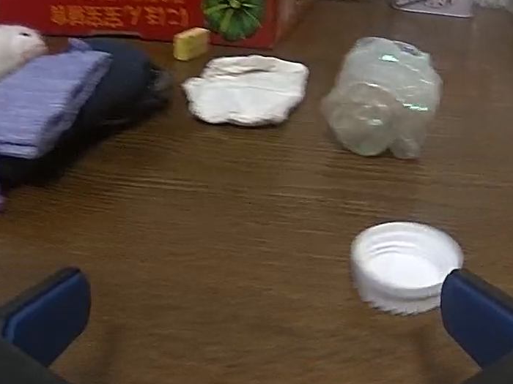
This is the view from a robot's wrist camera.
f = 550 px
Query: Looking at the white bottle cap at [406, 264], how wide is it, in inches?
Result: 1.6
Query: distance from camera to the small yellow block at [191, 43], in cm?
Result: 45.5
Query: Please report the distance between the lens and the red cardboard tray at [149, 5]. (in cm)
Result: 49.3
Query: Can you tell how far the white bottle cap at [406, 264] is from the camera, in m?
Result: 0.195
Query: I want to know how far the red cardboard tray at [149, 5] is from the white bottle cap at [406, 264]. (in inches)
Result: 15.1
